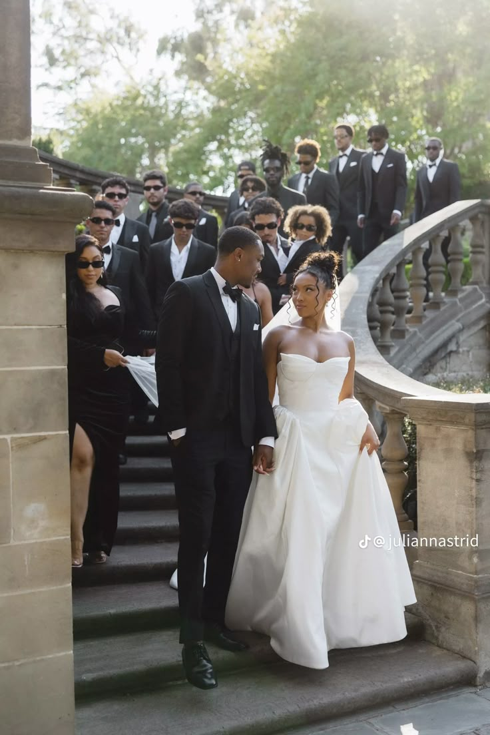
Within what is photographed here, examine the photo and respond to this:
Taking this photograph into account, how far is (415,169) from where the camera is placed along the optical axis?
24062mm

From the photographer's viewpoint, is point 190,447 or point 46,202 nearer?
point 46,202

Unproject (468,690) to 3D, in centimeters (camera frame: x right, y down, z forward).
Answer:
(121, 176, 467)

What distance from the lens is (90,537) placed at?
5371mm

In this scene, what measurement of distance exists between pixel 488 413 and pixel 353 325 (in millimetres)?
2180

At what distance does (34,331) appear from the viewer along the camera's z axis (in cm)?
360

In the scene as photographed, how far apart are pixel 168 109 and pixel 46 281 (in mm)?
29985

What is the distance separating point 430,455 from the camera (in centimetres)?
504

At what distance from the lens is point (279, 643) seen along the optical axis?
4.53 meters

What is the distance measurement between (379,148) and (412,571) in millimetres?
5842

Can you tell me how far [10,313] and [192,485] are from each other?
135 centimetres

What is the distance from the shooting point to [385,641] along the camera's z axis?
470 cm

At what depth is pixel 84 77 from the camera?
37.1 meters

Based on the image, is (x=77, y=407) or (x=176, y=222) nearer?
(x=77, y=407)

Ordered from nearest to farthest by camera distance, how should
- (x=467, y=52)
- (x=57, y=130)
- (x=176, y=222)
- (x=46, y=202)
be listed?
(x=46, y=202), (x=176, y=222), (x=467, y=52), (x=57, y=130)

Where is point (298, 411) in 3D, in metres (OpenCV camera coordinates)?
(0.30, 0.25, 4.87)

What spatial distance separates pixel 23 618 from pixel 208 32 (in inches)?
1306

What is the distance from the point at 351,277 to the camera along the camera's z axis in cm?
774

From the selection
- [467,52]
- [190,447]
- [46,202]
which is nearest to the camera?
[46,202]

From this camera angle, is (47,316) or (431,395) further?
(431,395)

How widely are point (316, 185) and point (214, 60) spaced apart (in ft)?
74.9

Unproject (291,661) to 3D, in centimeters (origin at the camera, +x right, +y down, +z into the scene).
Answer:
(24, 152, 444)

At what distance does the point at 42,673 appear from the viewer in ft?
11.8
